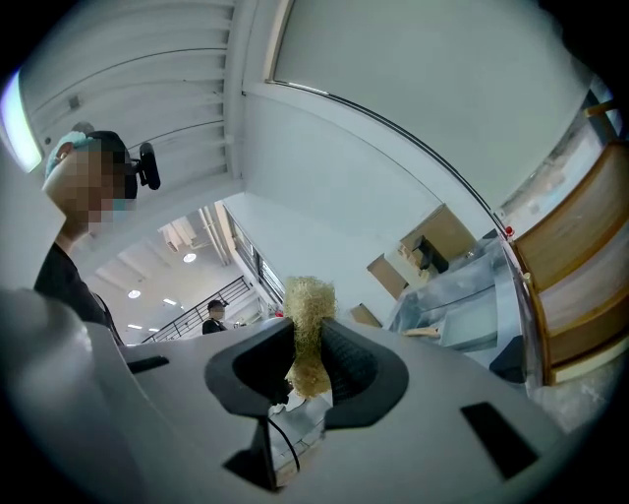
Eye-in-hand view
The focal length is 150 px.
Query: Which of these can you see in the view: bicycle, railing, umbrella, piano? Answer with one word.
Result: Railing
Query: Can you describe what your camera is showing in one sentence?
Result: A black two-jawed gripper holds a fuzzy, tan, fibrous object in a bright indoor space, with a person wearing head-mounted gear on the left, another person farther back, and some boxes and a wooden-framed item on the right.
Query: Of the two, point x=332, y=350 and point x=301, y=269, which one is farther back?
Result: Point x=301, y=269.
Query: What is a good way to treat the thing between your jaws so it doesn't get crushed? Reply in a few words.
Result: Grip it gently but firmly
